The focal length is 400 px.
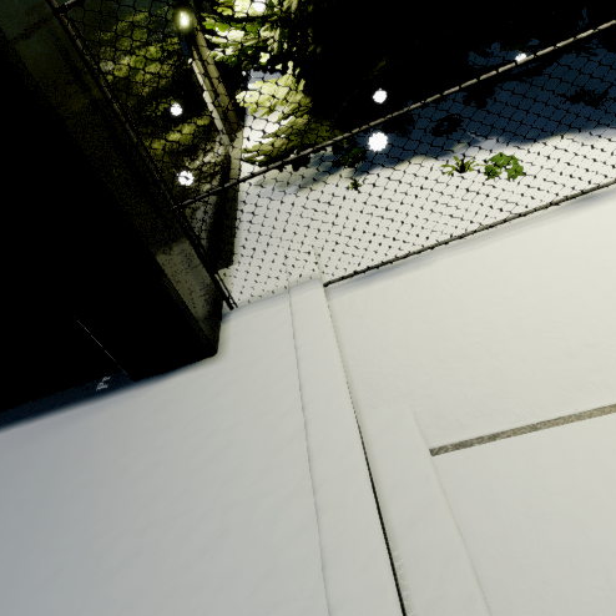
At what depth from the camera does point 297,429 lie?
9.59 ft

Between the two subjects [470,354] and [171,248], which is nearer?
[470,354]

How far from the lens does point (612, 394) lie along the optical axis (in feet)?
9.07

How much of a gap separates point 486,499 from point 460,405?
2.12 feet

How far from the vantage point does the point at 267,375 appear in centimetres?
344

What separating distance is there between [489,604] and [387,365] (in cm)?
159

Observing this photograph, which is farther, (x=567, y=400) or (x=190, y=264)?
(x=190, y=264)

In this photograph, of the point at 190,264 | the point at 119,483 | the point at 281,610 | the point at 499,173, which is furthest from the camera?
the point at 499,173

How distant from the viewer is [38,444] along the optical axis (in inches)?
146

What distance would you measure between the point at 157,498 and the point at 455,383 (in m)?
2.35

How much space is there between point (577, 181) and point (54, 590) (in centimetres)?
577

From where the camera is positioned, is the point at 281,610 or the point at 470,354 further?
the point at 470,354

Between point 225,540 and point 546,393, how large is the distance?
2334 mm

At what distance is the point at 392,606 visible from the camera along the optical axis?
77.5 inches

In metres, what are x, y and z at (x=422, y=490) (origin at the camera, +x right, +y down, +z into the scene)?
(0.69, 1.13, 2.54)

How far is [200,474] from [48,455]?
178cm

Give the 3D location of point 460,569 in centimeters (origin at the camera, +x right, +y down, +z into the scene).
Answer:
(80, 139, 219)

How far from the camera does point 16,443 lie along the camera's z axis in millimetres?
3823

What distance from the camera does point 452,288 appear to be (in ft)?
12.3

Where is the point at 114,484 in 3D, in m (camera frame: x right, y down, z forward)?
(-1.56, 1.42, 3.06)

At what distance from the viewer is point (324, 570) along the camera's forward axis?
2163 millimetres

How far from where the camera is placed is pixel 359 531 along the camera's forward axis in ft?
7.40

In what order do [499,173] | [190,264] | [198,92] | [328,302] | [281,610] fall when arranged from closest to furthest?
[281,610] < [190,264] < [328,302] < [499,173] < [198,92]
